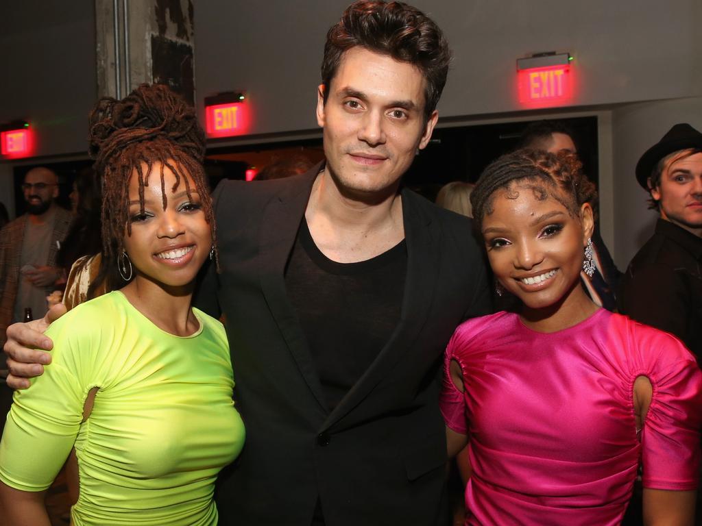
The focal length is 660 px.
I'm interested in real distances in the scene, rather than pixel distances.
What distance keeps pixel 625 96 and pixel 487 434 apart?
3.99 m

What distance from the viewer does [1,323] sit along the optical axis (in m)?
4.68

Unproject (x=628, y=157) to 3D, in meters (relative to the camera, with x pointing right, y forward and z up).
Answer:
(2.12, 5.02, 0.81)

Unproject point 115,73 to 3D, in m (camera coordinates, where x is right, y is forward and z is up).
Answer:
(-1.02, 2.85, 0.82)

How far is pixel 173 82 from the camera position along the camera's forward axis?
3.08 metres

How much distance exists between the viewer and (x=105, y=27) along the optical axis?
2914 mm

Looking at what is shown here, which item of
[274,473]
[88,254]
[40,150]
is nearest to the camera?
[274,473]

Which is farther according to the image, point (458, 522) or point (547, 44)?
point (547, 44)

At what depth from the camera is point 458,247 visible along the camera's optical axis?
1.88 m

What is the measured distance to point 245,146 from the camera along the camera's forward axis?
663 centimetres

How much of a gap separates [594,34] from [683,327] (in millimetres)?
3229

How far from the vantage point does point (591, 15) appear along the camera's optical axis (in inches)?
195

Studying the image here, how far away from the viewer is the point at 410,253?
1.79 metres

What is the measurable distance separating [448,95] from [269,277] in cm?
413

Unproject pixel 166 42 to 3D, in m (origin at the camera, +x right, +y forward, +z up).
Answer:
(-0.84, 2.98, 1.00)

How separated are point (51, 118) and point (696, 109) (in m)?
6.59

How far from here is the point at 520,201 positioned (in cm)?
165

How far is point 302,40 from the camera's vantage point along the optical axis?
6.05 m

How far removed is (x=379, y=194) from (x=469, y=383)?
22.9 inches

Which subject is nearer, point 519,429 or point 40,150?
point 519,429

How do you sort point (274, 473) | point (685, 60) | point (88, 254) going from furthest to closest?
point (685, 60) > point (88, 254) > point (274, 473)

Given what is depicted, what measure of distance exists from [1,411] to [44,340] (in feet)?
14.3
